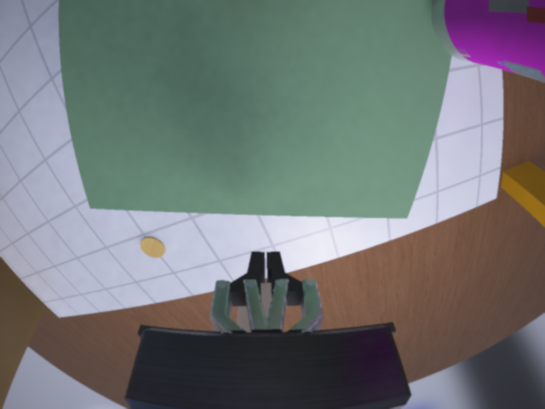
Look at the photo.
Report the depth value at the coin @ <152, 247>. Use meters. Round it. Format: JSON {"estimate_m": 0.21}
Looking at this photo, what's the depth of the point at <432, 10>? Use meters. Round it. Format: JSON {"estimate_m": 0.12}
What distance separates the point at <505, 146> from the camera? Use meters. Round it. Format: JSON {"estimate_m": 1.14}
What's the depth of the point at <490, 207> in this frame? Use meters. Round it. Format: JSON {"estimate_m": 1.37}
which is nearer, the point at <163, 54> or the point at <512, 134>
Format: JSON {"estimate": "point at <163, 54>"}
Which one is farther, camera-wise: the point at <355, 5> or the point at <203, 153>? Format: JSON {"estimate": "point at <203, 153>"}
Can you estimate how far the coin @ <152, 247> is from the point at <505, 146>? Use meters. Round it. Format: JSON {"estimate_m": 1.75}
